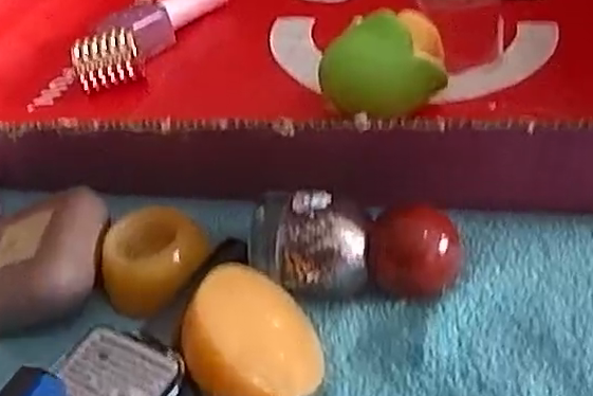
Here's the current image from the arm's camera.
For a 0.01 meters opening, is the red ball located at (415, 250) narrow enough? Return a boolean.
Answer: false
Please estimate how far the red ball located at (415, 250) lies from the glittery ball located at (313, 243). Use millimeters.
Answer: 27 millimeters
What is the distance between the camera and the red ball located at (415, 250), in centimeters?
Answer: 16.9 centimeters
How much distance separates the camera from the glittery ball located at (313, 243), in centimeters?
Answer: 17.3 centimeters
